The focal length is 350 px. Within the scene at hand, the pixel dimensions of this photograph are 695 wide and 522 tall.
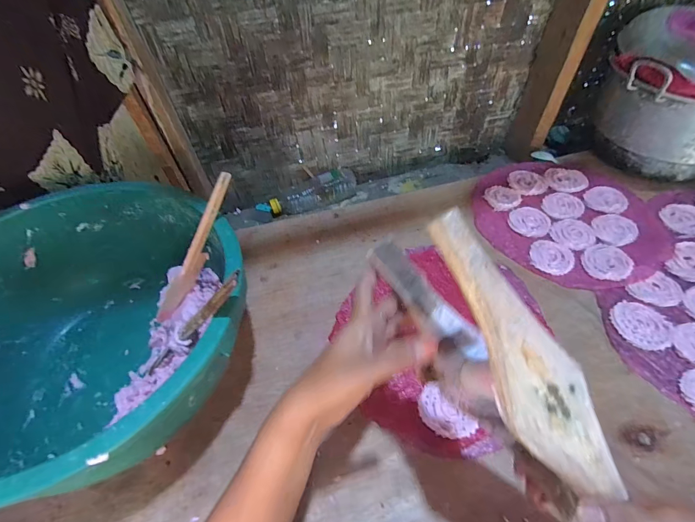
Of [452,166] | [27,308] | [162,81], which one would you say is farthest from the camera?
[452,166]

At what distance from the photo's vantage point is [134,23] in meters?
0.601

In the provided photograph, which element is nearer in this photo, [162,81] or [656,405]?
[656,405]

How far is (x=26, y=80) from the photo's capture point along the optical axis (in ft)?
1.667

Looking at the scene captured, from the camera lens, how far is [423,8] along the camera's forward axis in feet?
2.281

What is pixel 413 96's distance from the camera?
84.0 centimetres

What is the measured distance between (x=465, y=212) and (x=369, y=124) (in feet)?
1.064

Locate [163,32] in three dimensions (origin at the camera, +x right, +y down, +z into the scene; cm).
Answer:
(-32.7, -40.4, 62.5)

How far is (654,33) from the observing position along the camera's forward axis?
631mm

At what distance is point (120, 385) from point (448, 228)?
57.1 cm

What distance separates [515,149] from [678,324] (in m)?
0.590

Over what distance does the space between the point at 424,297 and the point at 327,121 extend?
64.0 cm

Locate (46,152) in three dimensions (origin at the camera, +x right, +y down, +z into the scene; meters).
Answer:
(-0.500, -0.179, 0.585)

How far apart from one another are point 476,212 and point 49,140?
0.786 meters

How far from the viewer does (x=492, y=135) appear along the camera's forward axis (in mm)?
973

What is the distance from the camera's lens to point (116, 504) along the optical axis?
1.494 feet

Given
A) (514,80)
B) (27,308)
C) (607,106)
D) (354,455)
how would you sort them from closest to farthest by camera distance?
(354,455)
(27,308)
(607,106)
(514,80)

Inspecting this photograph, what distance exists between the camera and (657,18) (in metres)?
0.662

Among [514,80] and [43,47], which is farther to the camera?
[514,80]

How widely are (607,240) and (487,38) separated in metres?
0.495

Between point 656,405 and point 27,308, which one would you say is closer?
point 656,405

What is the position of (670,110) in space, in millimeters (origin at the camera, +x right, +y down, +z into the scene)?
(589, -273, 642)

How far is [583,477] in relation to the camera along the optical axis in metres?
0.238
